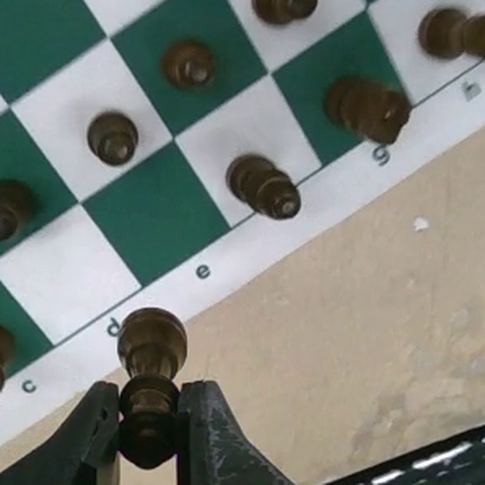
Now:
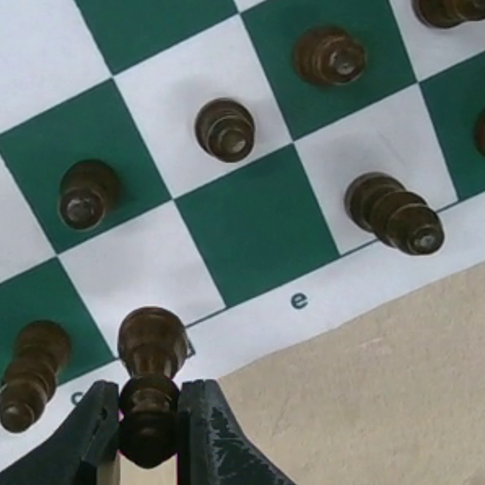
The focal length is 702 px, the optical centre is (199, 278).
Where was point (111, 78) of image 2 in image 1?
[9, 109]
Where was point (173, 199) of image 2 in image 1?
[79, 202]
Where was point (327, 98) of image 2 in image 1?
[194, 98]
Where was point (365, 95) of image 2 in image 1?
[226, 91]
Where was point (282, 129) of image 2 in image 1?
[162, 129]
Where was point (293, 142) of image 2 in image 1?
[174, 139]
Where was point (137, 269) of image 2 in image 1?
[59, 267]
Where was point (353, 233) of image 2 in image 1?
[238, 208]
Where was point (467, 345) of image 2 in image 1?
[353, 286]
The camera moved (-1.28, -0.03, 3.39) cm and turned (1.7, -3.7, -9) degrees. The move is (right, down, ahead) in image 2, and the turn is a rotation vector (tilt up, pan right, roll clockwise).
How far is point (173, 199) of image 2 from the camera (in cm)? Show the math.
In image 1: (79, 202)
Lens distortion: small
Corrected for the turn = (79, 202) rotated by (-1.7, 3.7, 9) degrees = (137, 209)
Shift in x = 137 - 173 = -36 px
Pixels from centre = 137 - 199 = -62 px
Depth = (focal length * move right - pixels from centre * move ahead) / shift = (702 * (-1.28) - (-62) * 3.39) / (-36) = (-898.56 - (-210.18)) / (-36) = -688.38 / (-36) = 19.1 cm
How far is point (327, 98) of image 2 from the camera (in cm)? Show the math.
In image 1: (194, 98)
Lens distortion: small
Corrected for the turn = (194, 98) rotated by (-1.7, 3.7, 9) degrees = (266, 124)
Shift in x = 266 - 327 = -61 px
Pixels from centre = 266 - 199 = 67 px
Depth = (focal length * move right - pixels from centre * move ahead) / shift = (702 * (-1.28) - 67 * 3.39) / (-61) = (-898.56 - 227.13) / (-61) = -1125.69 / (-61) = 18.5 cm
